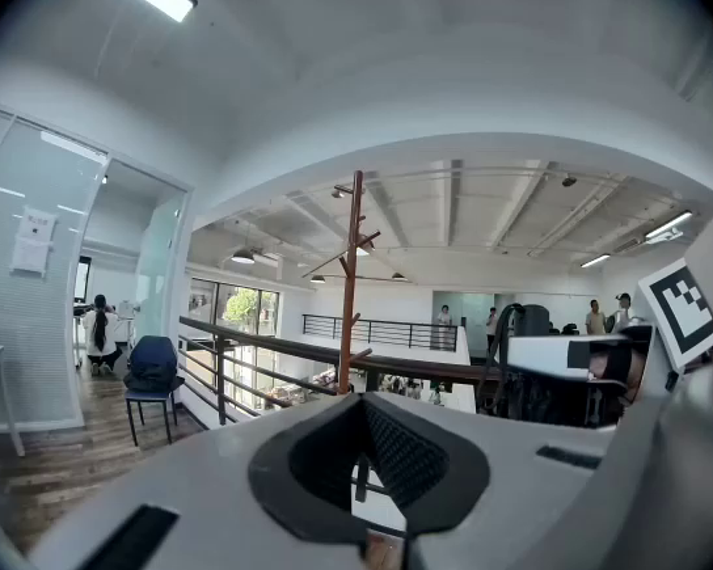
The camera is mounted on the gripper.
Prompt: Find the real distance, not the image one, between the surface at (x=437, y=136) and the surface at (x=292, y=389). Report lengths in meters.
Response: 6.939 m

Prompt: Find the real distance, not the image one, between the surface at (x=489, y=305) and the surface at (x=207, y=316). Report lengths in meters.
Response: 8.491 m

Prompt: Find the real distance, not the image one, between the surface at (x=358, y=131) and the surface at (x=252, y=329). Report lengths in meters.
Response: 6.475 m

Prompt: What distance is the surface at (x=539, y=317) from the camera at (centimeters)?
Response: 13.5 cm

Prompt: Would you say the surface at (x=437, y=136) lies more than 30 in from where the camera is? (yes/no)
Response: yes

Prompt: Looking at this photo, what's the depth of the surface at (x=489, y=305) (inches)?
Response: 218.6 in

